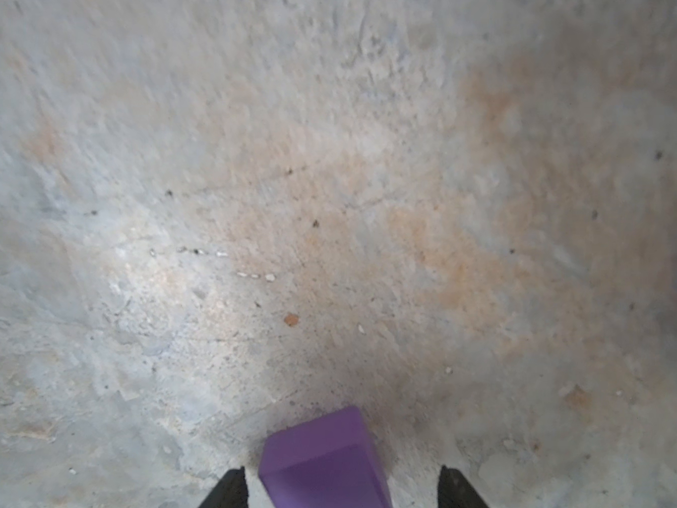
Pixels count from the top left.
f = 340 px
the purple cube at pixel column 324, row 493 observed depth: 8 cm
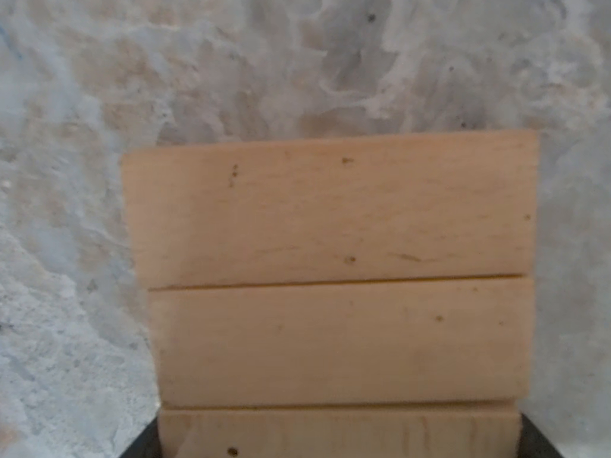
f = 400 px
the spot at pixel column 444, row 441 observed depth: 8 cm
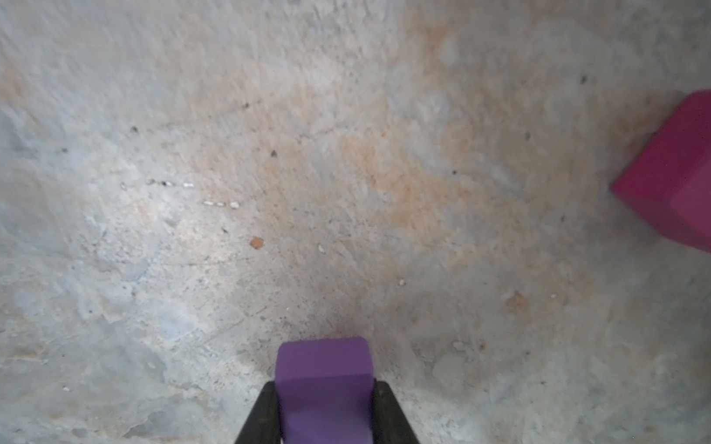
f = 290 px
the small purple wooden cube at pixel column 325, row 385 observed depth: 9 cm
